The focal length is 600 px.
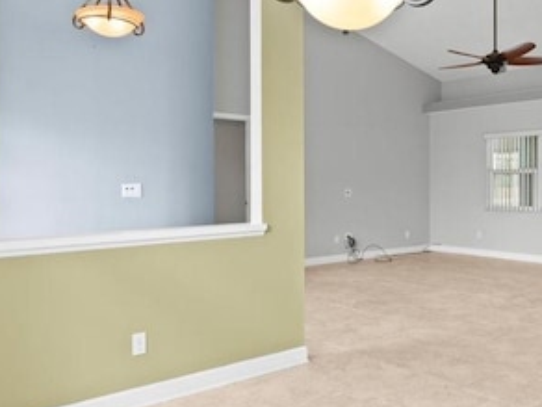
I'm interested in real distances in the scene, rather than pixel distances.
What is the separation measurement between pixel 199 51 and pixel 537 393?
4416 mm

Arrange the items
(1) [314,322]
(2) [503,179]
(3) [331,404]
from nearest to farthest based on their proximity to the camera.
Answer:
(3) [331,404], (1) [314,322], (2) [503,179]

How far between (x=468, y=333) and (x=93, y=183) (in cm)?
343

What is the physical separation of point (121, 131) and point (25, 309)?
9.55 feet

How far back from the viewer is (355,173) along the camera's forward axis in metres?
8.84

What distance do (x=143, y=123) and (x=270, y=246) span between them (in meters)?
2.49

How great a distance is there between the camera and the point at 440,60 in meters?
8.96

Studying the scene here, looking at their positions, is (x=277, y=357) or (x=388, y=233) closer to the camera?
(x=277, y=357)

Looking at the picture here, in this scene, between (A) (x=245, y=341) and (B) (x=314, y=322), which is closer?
(A) (x=245, y=341)

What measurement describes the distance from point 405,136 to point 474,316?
4816mm

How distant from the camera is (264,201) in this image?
380cm

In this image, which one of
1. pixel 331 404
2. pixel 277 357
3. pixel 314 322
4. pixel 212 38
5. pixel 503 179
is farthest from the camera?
pixel 503 179

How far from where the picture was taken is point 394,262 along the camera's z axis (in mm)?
8476

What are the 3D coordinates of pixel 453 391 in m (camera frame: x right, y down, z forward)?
(1.03, 1.05, 3.32)

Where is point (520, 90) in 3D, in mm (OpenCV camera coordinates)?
(3676, -1671, 8372)

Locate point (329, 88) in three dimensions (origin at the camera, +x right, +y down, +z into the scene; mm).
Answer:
(856, -1648, 8572)

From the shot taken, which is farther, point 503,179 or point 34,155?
point 503,179

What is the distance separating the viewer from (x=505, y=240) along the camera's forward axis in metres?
8.60

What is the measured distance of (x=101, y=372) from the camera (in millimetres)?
3263

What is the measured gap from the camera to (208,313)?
3595 mm

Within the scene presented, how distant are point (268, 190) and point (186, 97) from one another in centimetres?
252

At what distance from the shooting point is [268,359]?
12.5 ft

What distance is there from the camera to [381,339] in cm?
450
